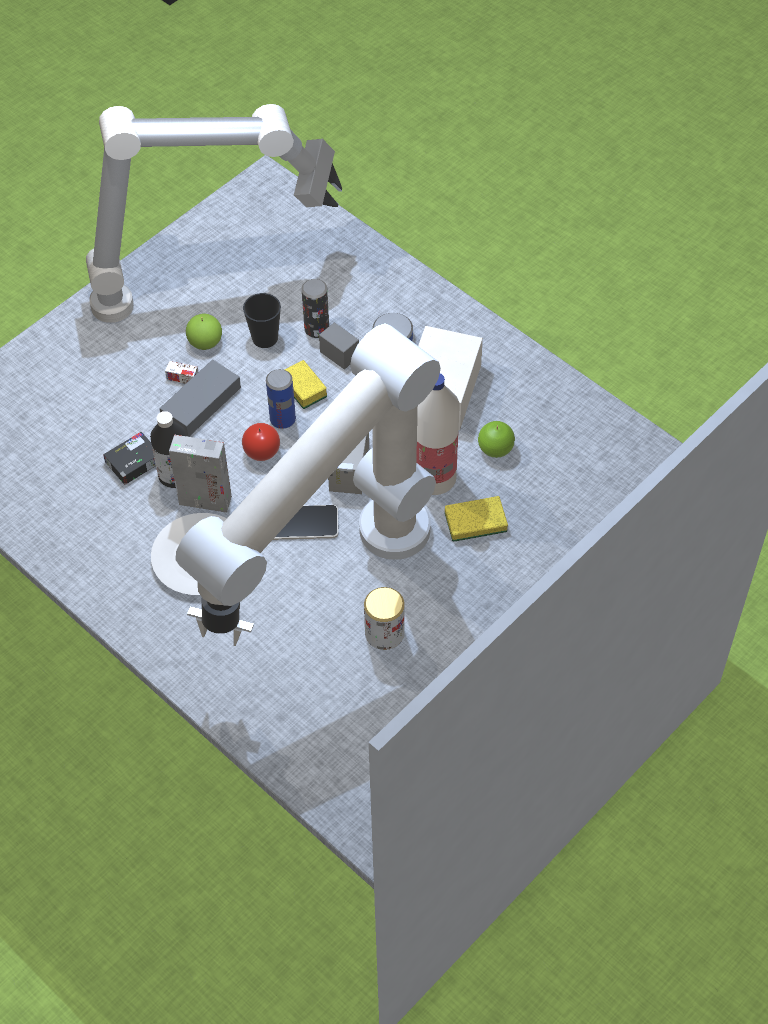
Q1. Pick the nearer of the point at column 703, row 52 and the can seen at column 280, row 398. Reply in plain English.
A1. Weighing the point at column 703, row 52 against the can seen at column 280, row 398 for camera distance, the nearer is the can seen at column 280, row 398.

Q2. Relative to the camera, is the point at column 410, row 425 farther off than the box seen at column 202, row 396? (Y/N)
A2. N

Q3. Checking: how far is the box seen at column 202, row 396 from the sponge seen at column 306, row 385 (metres)? Roughly is fine. Reply in plain English.
A3. The direct distance between the box seen at column 202, row 396 and the sponge seen at column 306, row 385 works out to 0.2 m.

Q4. So is the sponge seen at column 306, row 385 further from the camera than 7.1 m, would you say? (Y/N)
A4. N

Q5. Calculate the distance from the can seen at column 280, row 398 to the point at column 410, row 425. In metres, please. Roughly is fine. Reply in plain English.
A5. The 3D distance between the can seen at column 280, row 398 and the point at column 410, row 425 comes to 0.5 m.

